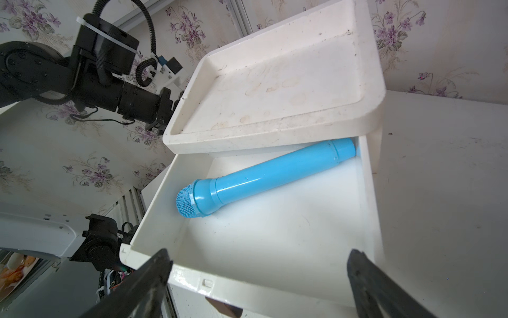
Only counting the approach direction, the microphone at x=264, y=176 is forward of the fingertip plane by 12.5 cm.
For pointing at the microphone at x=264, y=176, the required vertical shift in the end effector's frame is down.
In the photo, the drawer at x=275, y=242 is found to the right of the gripper.
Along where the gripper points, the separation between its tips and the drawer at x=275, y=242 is 7.2 cm.
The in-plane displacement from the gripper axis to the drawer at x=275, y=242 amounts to 2.0 cm right and 7.4 cm down.
